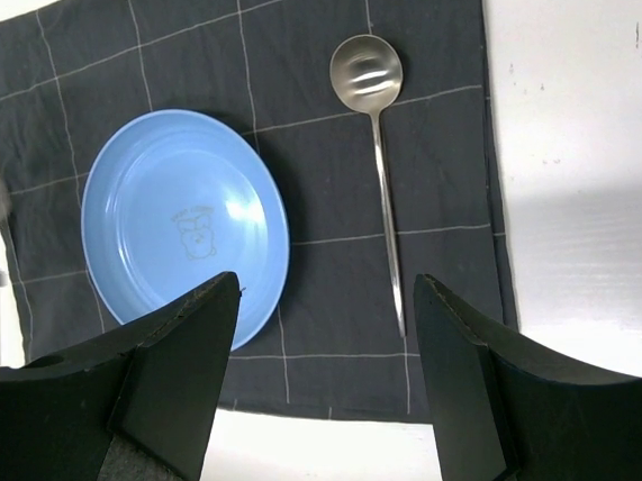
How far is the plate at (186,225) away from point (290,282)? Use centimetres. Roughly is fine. 10cm.
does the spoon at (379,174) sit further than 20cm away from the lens Yep.
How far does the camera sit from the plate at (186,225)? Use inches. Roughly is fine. 15in.
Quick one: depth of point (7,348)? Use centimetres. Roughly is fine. 50cm.
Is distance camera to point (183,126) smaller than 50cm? Yep.
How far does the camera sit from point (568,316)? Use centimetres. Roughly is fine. 28cm.
